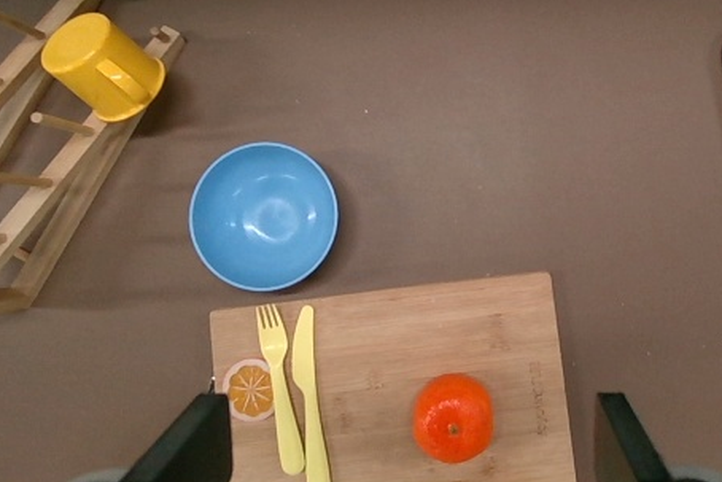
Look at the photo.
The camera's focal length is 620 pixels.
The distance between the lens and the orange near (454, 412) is 52.8 centimetres.
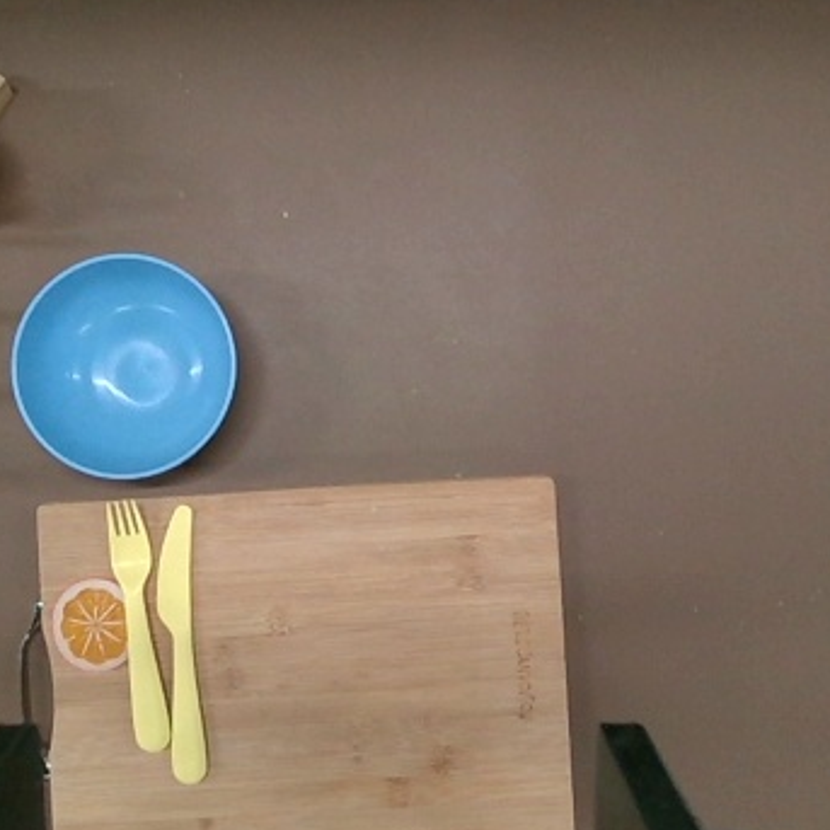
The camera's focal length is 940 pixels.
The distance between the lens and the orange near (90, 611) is 59.0 centimetres.
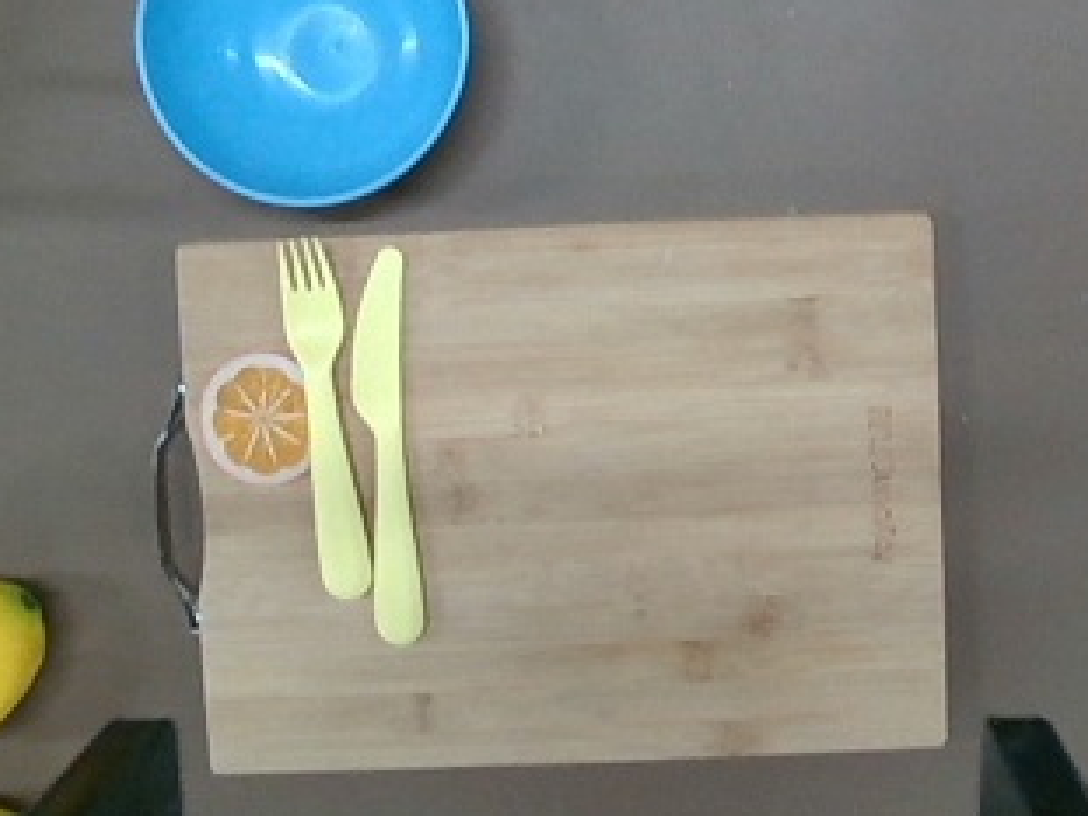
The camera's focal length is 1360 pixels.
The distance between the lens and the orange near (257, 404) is 58.8 centimetres.
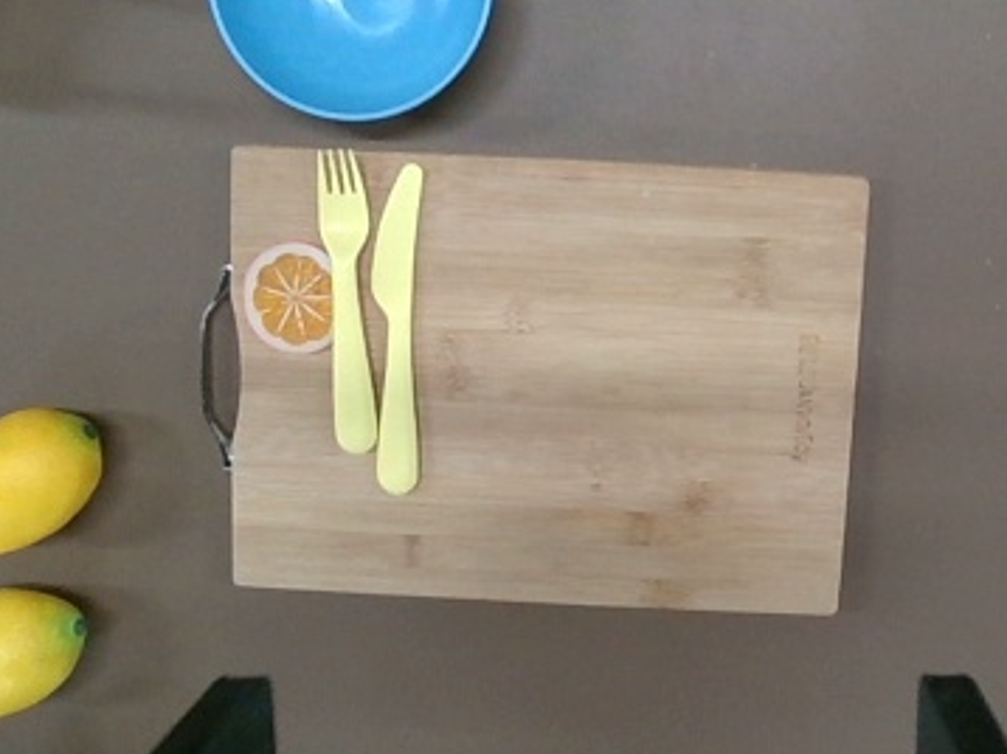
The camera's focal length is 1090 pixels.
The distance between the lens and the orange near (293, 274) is 56.3 centimetres.
